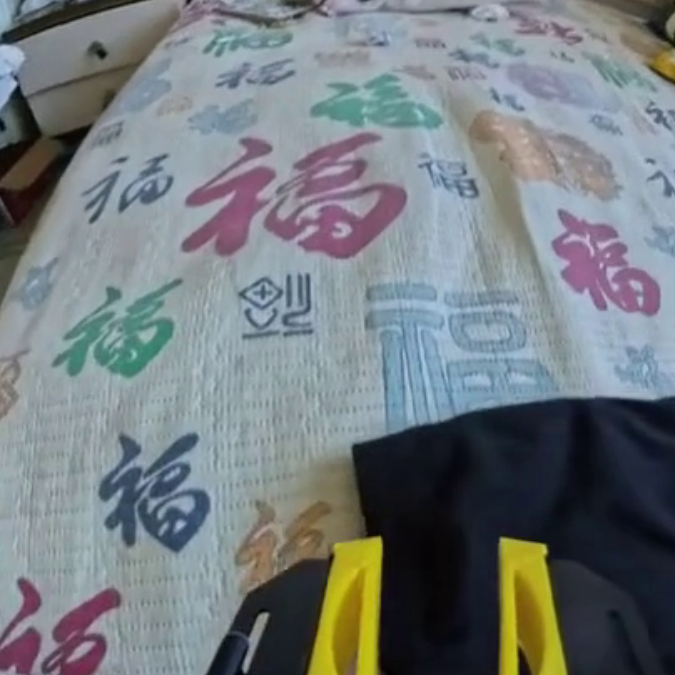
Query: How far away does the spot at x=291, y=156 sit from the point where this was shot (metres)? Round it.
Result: around 0.54 m
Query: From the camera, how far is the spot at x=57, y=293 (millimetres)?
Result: around 434 mm
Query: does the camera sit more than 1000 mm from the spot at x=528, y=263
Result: no
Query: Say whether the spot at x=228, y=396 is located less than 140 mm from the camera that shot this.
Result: no
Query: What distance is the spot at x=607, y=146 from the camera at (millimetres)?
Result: around 602 mm
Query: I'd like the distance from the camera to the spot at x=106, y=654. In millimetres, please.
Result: around 237 mm
